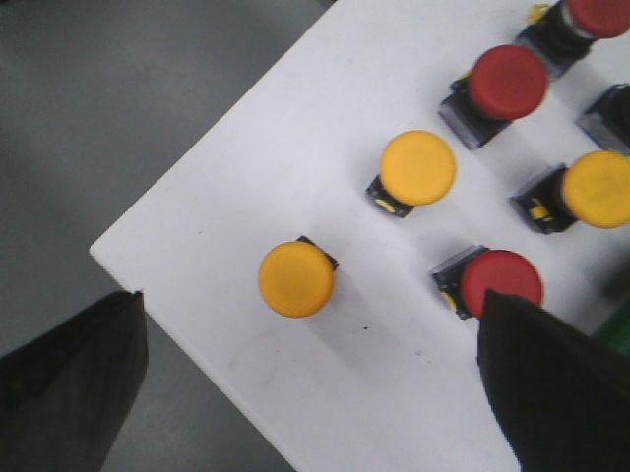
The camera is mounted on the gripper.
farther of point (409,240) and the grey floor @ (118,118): grey floor @ (118,118)
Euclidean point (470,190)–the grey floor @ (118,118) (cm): 100
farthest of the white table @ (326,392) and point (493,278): white table @ (326,392)
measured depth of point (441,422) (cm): 30
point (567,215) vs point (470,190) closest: point (567,215)
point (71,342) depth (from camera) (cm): 8
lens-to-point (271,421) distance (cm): 31
